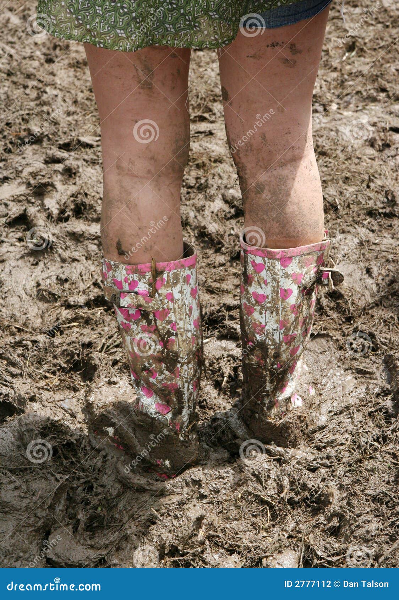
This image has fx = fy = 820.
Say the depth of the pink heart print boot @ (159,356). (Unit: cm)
~122.6 cm.
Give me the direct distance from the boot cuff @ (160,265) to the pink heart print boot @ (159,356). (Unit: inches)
~5.5 in.
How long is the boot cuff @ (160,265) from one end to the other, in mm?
~134 mm.
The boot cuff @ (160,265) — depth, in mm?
~1189 mm.
